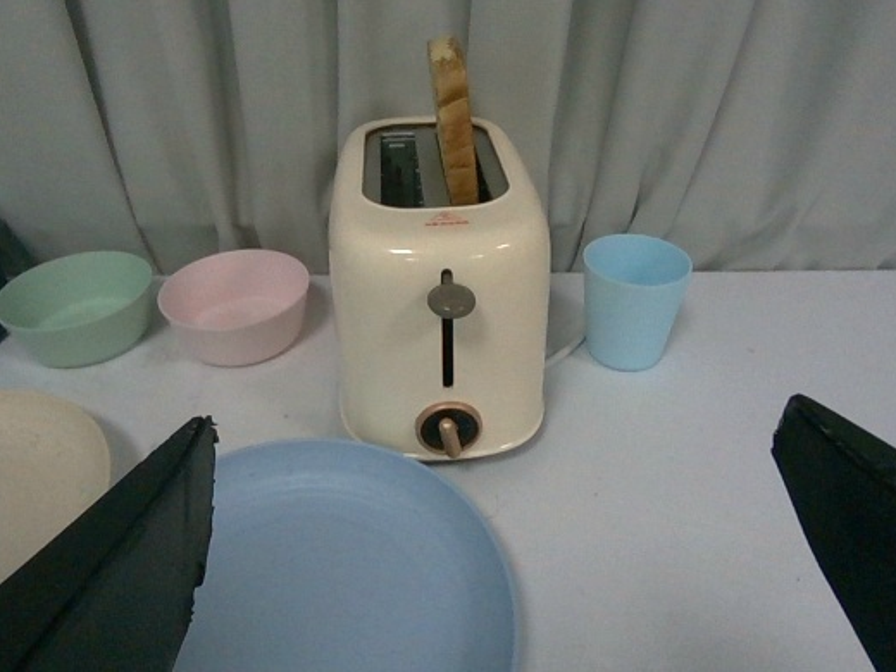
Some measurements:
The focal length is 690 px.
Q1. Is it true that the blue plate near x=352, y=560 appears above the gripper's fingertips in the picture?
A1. No.

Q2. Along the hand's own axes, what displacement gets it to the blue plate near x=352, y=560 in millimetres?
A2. Left: 41 millimeters / down: 254 millimeters / forward: 165 millimeters.

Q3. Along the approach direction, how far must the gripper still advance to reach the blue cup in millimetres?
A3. 325 millimeters.

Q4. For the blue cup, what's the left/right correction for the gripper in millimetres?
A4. Right: 133 millimeters.

